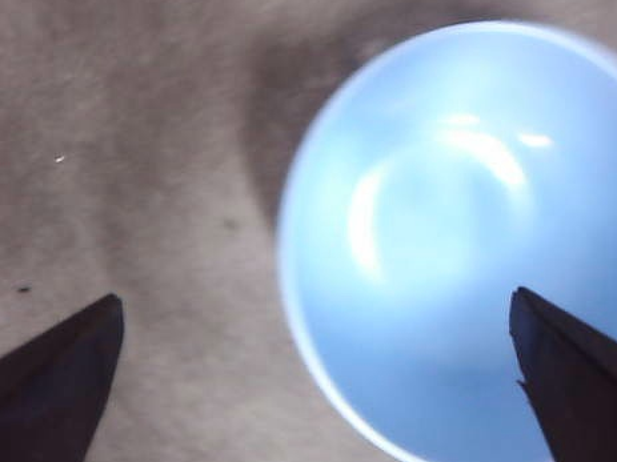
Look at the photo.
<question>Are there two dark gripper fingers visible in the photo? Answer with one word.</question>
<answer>Yes</answer>
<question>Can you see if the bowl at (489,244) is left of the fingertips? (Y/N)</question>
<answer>N</answer>
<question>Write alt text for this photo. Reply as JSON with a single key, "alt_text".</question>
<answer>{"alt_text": "A shiny light blue bowl on a brownish-grey surface, seen from above between the dark fingers of an open gripper."}</answer>
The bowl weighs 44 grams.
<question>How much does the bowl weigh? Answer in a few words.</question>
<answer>44 grams</answer>
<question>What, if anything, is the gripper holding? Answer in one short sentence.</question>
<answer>The gripper is open and isn't holding anything.</answer>
